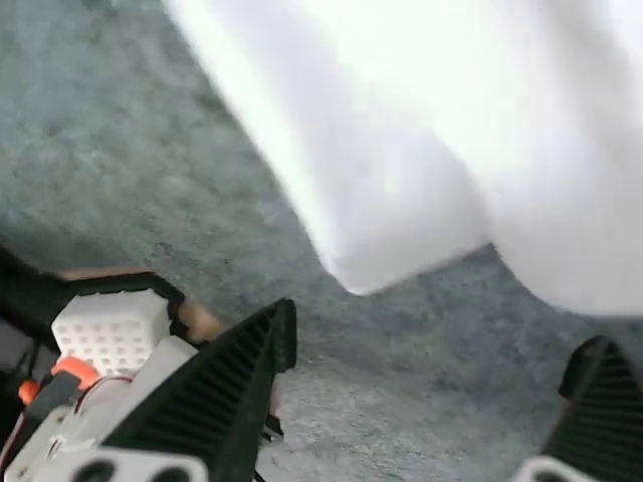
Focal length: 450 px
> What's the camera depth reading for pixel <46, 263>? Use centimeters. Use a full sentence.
From the viewpoint of this photo, pixel <46, 263> is 20.3 cm away.
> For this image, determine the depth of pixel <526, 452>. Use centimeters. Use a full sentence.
Pixel <526, 452> is at a depth of 20.6 cm.
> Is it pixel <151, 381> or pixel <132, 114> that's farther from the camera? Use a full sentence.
Between pixel <151, 381> and pixel <132, 114>, the object deeper in the scene is pixel <151, 381>.
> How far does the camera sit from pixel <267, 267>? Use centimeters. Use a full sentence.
From where the picture was taken, pixel <267, 267> is about 17.0 cm away.
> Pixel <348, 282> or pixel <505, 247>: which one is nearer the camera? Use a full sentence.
When pixel <348, 282> and pixel <505, 247> are compared by distance to the camera, the closer is pixel <505, 247>.
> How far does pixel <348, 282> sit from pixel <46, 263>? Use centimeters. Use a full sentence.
From pixel <46, 263> to pixel <348, 282> it is 13.9 cm.
